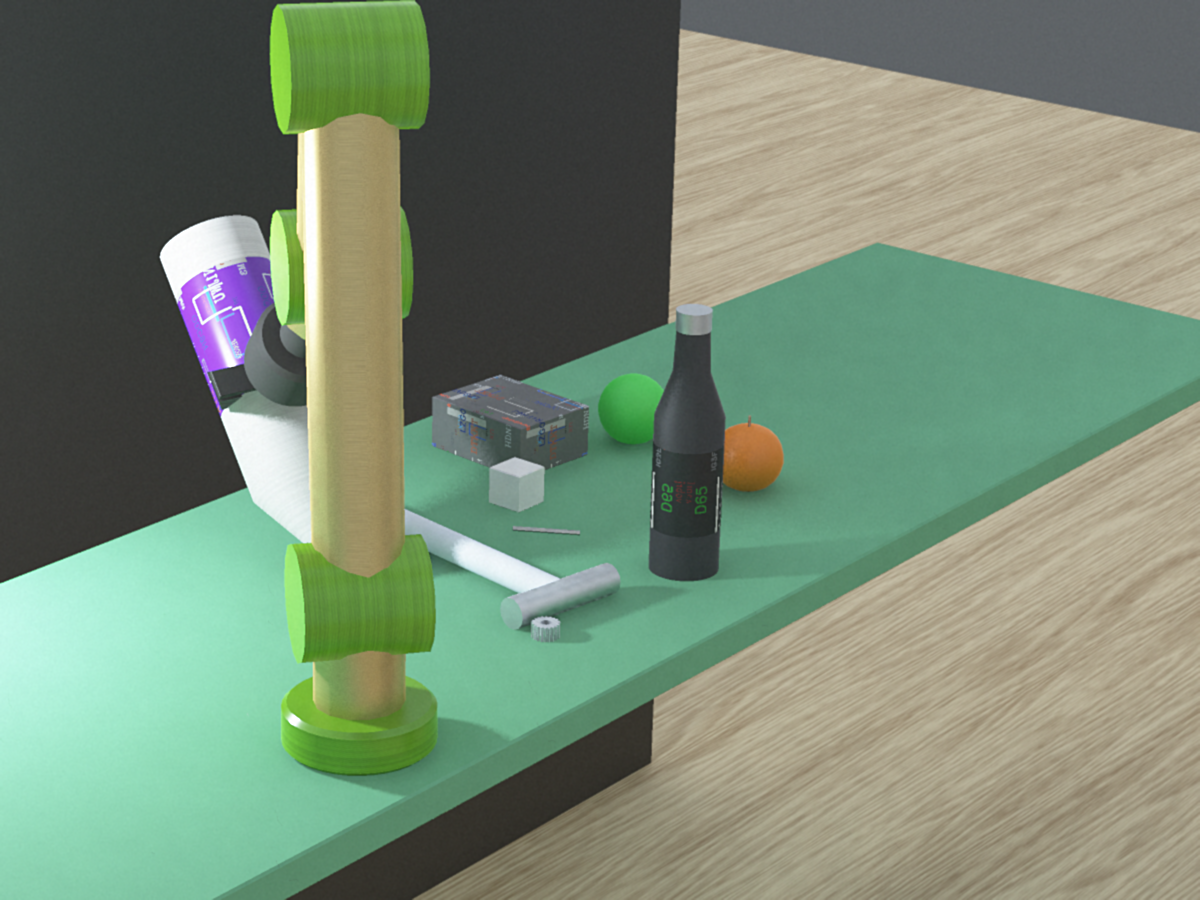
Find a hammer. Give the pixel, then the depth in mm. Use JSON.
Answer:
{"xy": [517, 575], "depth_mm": 2403}

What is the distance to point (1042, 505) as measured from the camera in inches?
186.84

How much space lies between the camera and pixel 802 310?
314.3 cm

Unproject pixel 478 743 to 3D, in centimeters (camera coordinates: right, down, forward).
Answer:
(-9.0, 21.8, 216.1)

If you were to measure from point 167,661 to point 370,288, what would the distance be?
418 mm

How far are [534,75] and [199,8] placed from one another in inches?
21.51

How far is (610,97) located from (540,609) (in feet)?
3.943

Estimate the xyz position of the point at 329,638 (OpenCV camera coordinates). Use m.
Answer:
(-0.193, 0.134, 2.073)

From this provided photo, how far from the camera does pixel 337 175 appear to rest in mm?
1996

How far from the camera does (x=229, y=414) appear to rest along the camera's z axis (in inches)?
95.51

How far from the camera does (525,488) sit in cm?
258.2

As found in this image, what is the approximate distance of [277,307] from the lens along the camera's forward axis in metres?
2.252

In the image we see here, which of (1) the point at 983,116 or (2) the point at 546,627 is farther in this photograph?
(1) the point at 983,116

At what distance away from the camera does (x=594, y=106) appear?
3.402 m

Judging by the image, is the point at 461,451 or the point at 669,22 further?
the point at 669,22

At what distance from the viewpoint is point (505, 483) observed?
258.3cm

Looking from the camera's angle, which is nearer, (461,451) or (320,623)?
(320,623)

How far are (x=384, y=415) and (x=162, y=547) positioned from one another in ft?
1.647

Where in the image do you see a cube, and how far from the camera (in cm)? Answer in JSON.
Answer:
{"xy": [516, 484], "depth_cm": 257.5}
